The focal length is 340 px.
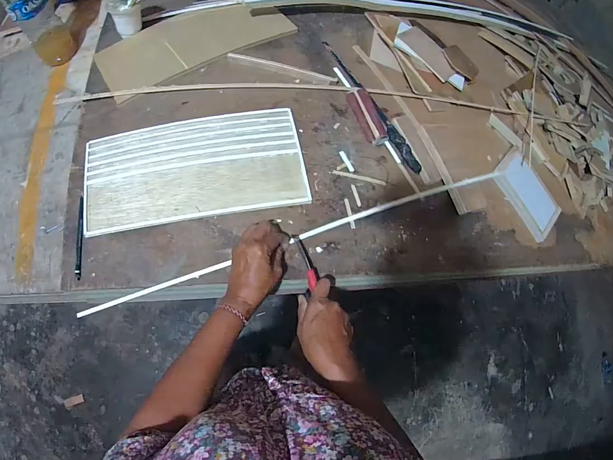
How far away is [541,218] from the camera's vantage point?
57.7 cm

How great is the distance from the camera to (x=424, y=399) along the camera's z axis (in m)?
1.32

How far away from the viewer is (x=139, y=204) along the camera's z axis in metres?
0.46

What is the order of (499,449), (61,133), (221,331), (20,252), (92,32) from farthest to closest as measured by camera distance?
(499,449) > (92,32) > (61,133) > (20,252) > (221,331)

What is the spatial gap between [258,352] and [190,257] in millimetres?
861

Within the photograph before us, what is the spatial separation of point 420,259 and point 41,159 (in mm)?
710

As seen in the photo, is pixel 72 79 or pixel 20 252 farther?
pixel 72 79

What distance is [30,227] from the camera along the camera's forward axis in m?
0.47

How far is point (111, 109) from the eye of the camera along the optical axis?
499 millimetres

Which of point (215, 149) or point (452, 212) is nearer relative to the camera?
point (215, 149)

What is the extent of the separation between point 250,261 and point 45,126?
53.7cm

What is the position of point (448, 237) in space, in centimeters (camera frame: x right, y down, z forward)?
(23.9, 0.6, 54.2)

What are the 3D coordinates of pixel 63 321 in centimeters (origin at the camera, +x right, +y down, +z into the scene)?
(-103.1, 36.9, 116.0)

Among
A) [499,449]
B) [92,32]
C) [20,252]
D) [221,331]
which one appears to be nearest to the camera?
[221,331]

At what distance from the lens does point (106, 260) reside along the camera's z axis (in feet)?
1.42

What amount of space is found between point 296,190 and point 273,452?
0.36 m

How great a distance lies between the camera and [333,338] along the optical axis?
1.279ft

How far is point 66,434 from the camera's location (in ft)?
3.34

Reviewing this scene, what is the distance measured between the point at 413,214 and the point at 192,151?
359 mm

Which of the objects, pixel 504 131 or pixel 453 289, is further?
pixel 453 289

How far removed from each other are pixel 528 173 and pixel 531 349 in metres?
1.44

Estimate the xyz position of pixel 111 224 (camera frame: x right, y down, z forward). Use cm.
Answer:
(-28.1, -1.5, 44.1)

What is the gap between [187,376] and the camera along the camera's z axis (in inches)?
12.94
